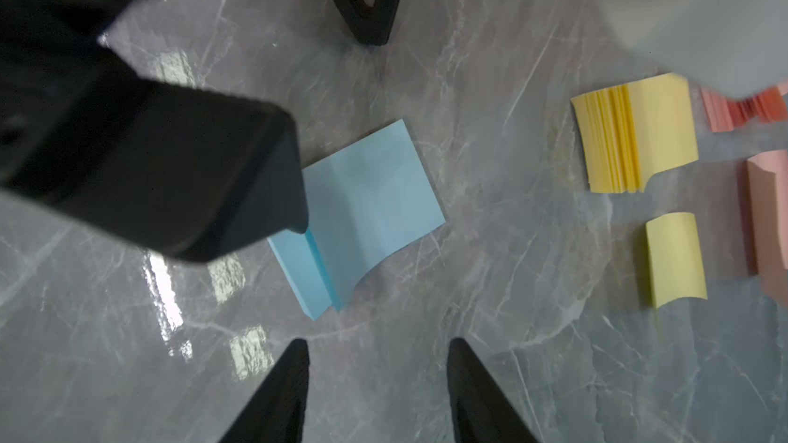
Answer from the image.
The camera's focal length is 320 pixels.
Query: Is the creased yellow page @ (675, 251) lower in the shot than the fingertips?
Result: No
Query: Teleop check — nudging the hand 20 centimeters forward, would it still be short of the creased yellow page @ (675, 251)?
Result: No
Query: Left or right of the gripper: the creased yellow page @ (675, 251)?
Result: right
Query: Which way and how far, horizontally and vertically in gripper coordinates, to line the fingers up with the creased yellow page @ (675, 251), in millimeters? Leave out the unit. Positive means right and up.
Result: (184, -40)
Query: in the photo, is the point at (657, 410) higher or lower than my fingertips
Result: Lower
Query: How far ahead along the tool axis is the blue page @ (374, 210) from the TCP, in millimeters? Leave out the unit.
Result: 63
